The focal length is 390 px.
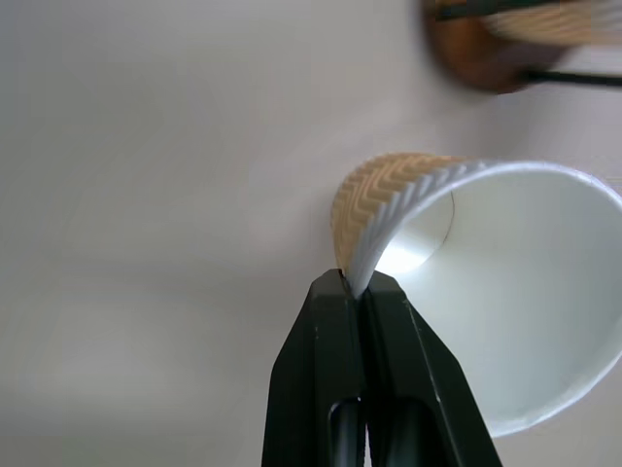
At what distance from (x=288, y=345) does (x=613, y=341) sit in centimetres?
8.2

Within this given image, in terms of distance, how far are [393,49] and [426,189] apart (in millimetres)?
160

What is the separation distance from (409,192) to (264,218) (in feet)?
0.499

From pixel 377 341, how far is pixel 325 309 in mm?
11

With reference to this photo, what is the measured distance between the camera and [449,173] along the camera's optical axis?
0.242 ft

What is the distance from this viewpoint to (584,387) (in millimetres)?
93

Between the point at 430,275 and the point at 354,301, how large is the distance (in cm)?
9.9

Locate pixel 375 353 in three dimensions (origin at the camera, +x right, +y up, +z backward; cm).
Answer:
(1.2, -2.1, -6.6)

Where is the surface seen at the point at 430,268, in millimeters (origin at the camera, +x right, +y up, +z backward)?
(55, -15, -169)

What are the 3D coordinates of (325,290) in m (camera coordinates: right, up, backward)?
(0.004, -0.011, -0.077)

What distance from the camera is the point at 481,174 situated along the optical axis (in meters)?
0.075

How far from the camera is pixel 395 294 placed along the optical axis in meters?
0.074

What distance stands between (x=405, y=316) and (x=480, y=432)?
0.83 inches

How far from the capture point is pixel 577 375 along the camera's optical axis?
0.311ft

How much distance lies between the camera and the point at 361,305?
7.8cm

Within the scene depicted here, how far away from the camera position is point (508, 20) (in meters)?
0.181

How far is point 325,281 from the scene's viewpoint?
0.269 feet

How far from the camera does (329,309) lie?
2.80 inches
